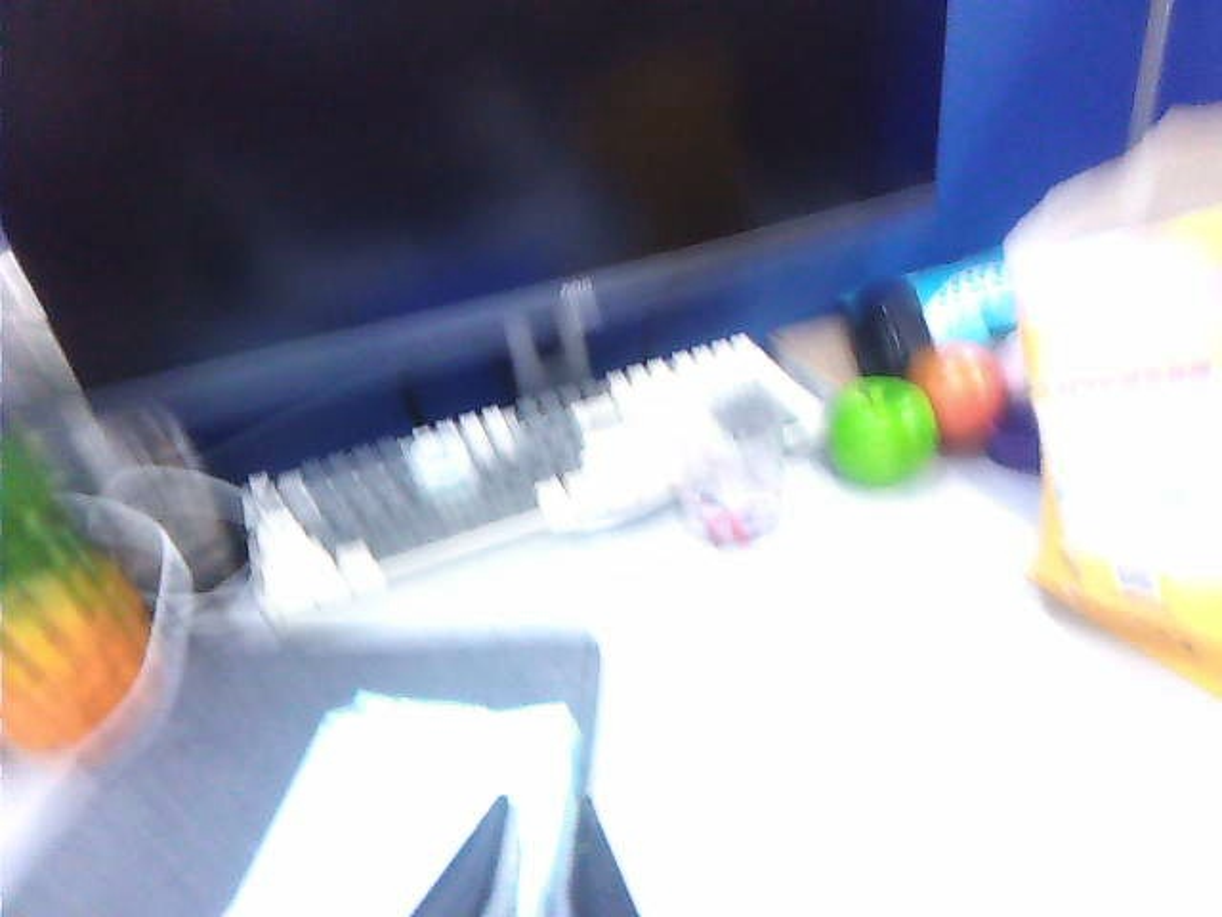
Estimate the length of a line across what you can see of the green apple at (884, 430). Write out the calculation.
Real size ≈ 7.7 cm
Edge pixels: (829, 430), (936, 430)
Apparent size = 936 - 829 = 107 px
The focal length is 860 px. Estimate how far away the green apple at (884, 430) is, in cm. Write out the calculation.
Depth = focal length · real size / apparent size = 860 · 7.7 / 107 = 61.9 cm
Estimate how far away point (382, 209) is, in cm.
53.1
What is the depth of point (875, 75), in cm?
62.4
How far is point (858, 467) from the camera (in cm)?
65.1
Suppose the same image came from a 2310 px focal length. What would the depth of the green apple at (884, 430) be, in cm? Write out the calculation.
Depth = focal length · real size / apparent size = 2310 · 7.7 / 107 = 166.2 cm
